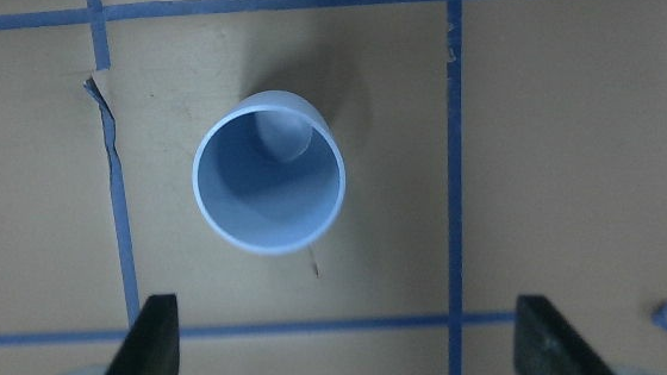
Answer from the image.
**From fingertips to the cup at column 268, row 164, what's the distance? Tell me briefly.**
Estimated at 22.7 cm.

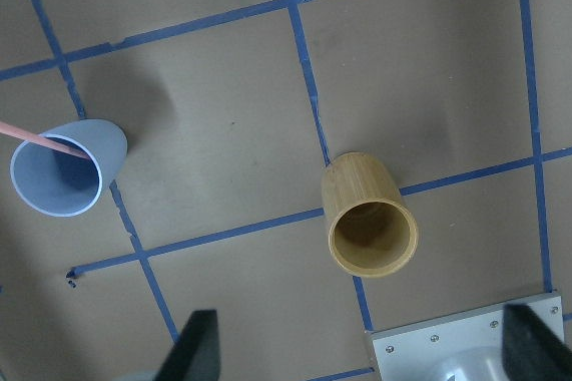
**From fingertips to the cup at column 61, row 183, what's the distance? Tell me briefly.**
Estimated at 40.1 cm.

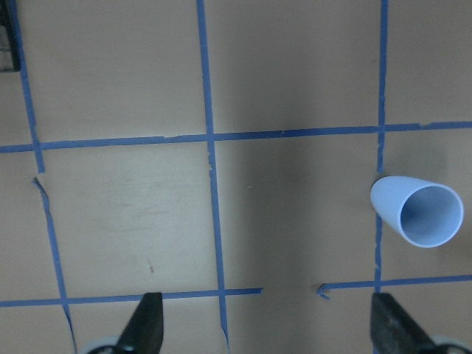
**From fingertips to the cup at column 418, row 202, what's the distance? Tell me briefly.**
Estimated at 39.0 cm.

